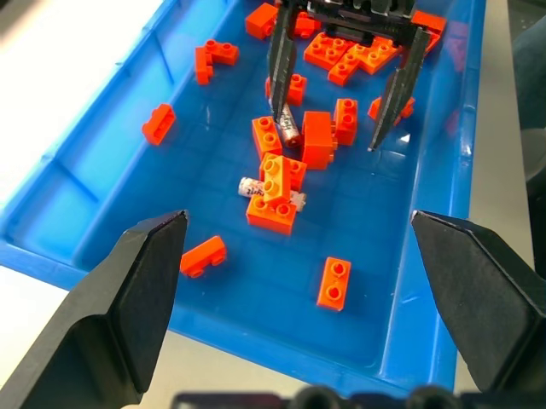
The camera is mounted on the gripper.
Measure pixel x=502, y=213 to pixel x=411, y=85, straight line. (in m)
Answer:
0.122 metres
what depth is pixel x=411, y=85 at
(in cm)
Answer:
19.2 centimetres
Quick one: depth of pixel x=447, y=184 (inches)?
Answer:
7.3 inches
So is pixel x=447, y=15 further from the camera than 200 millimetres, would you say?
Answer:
yes
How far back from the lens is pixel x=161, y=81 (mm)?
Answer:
253 millimetres
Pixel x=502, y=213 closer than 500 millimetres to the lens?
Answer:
yes
